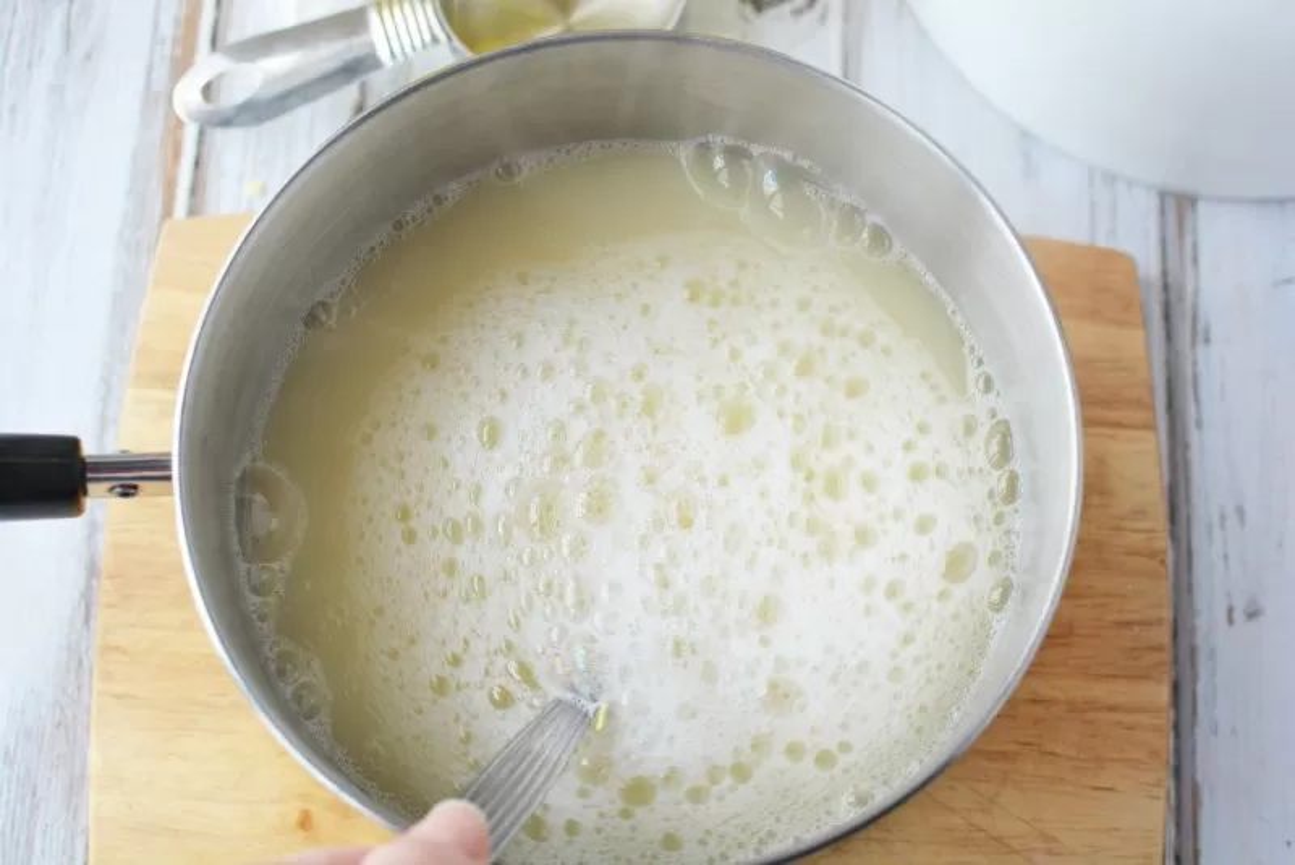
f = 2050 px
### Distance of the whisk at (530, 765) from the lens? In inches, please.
18.1 inches

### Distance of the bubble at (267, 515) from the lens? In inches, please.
19.5 inches

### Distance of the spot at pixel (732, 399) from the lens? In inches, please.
19.9 inches

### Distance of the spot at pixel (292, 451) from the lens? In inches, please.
19.8 inches

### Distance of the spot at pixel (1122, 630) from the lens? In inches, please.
20.1 inches

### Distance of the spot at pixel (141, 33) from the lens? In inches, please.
24.1 inches

